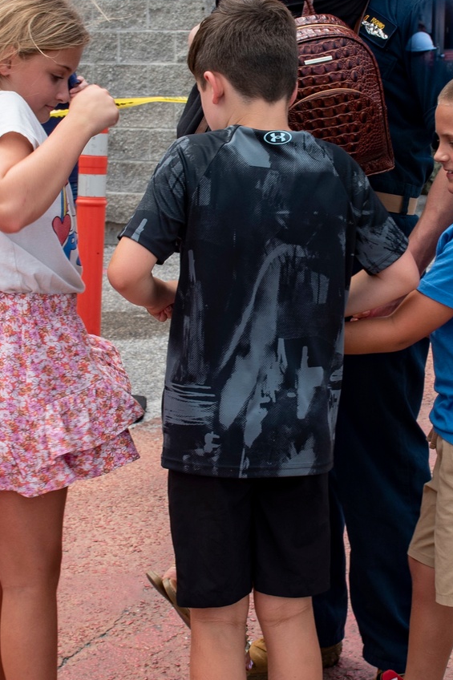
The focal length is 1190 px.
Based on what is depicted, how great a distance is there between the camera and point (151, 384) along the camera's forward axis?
5.93m

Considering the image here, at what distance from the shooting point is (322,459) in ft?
7.79

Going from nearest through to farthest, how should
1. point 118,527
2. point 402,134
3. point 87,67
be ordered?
point 402,134, point 118,527, point 87,67

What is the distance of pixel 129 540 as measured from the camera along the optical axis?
4.12 metres

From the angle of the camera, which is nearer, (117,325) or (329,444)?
(329,444)

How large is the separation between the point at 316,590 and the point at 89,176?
3597 mm

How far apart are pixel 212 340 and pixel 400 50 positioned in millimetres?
884

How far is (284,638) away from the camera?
2443mm

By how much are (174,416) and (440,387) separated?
0.64 m

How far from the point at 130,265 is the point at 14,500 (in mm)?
595

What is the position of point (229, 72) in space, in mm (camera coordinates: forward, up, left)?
(2325, 528, -6)

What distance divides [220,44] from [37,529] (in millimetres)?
1080

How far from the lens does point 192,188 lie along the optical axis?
2.27 m

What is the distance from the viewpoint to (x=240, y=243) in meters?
2.28

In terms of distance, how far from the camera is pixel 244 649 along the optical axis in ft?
8.09

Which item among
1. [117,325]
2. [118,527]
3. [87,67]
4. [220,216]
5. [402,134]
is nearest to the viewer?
[220,216]

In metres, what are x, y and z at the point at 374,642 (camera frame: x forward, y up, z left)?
(2.98, -0.75, -0.37)

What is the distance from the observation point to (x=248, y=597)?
246cm

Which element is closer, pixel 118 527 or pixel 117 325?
pixel 118 527

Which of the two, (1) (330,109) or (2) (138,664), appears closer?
(1) (330,109)

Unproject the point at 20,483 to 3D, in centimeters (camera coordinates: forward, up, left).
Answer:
(245, -30, 42)

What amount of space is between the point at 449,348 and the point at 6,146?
103 centimetres

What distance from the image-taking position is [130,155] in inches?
381
